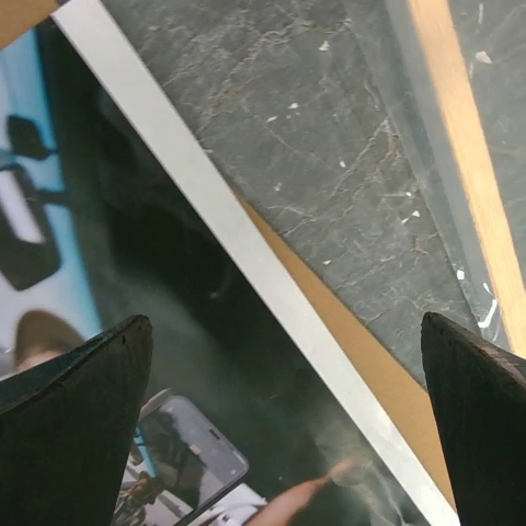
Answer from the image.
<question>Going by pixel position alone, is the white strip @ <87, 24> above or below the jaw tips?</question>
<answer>above</answer>
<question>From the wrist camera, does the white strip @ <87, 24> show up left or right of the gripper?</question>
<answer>left</answer>
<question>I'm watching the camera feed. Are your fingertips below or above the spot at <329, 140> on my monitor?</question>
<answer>below</answer>
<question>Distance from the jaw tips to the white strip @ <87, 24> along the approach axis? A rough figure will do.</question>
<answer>10 centimeters</answer>
